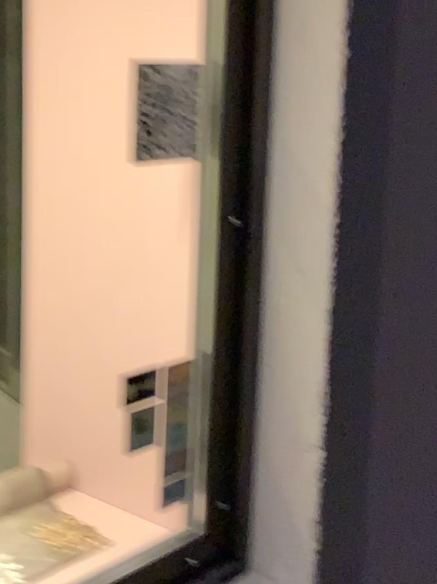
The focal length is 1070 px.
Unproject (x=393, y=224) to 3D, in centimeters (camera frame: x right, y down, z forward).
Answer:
(29, -11, 176)

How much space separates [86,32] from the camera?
183 cm

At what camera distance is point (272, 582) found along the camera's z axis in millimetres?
1825

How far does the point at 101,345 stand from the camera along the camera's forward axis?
6.29 ft

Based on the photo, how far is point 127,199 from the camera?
1.84 m

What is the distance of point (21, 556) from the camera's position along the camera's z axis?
174 centimetres

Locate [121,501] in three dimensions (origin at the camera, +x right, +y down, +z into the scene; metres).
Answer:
(-0.17, 0.37, 1.98)

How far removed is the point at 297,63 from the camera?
1628 millimetres

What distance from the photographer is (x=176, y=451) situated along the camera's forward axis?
1907mm

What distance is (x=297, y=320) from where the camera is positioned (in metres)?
1.72

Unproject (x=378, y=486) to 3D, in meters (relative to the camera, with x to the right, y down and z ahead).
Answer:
(0.28, 0.33, 1.86)

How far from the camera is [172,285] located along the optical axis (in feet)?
6.08
